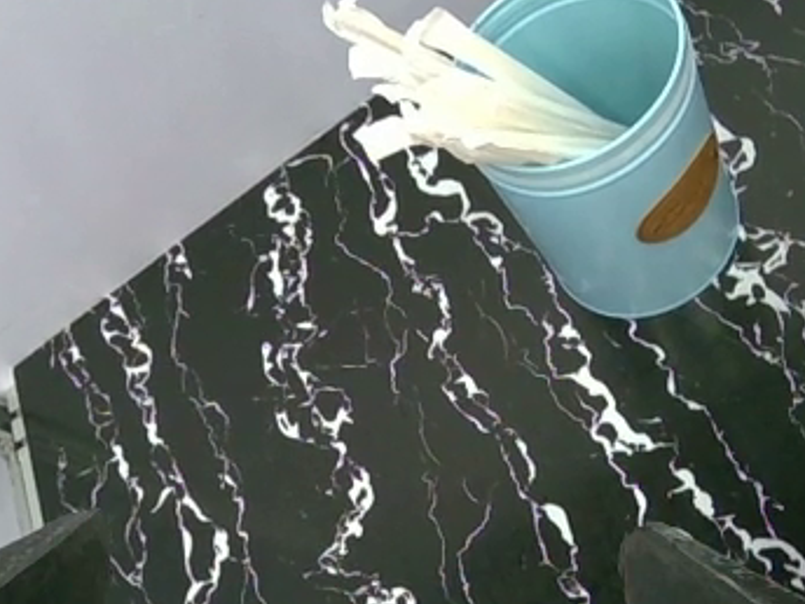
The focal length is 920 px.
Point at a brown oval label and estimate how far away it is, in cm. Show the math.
Position in the image: (682, 204)
Endpoints: (651, 242), (717, 159)
Size in the image = √((717 − 651)² + (242 − 159)²) = 106 px
Actual size ≈ 4.7 cm
Distance = focal length × actual size / size in the image = 920 × 4.7 / 106 = 40.8 cm
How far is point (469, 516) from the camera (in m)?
0.518
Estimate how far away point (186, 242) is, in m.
0.694
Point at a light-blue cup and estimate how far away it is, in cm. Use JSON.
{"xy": [630, 221], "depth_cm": 41.3}
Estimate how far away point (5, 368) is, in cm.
74.5
